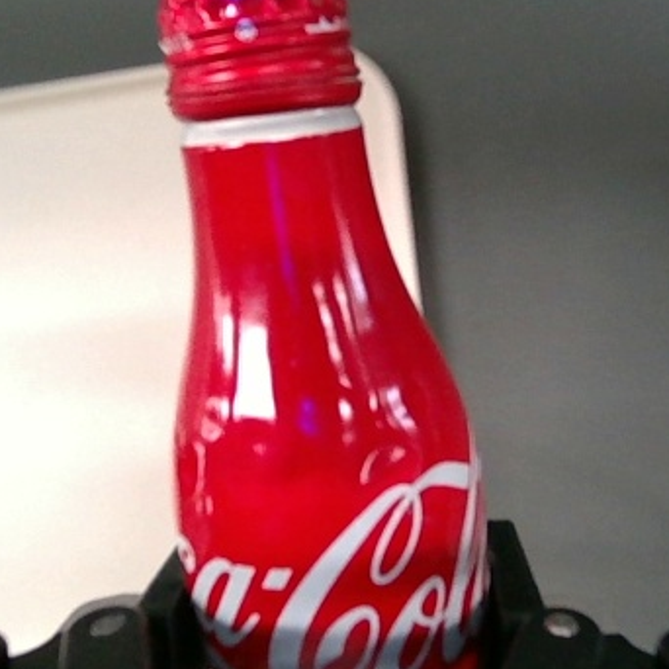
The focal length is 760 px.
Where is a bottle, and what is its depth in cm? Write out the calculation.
Position in the image: (333, 531)
Edges: (185, 373), (445, 362)
Apparent size = sqrt((445 - 185)^2 + (373 - 362)^2) = 260 px
Physical size ≈ 4.0 cm
Distance = focal length * physical size / apparent size = 760 * 4.0 / 260 = 11.7 cm
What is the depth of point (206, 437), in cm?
11.3
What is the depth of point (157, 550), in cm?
32.9
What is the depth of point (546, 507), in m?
0.309
